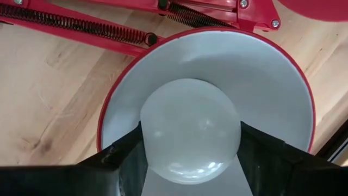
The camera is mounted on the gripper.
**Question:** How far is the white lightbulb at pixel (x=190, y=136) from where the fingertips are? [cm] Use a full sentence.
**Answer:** Right now, the white lightbulb at pixel (x=190, y=136) is 2.1 centimetres from the gripper tips.

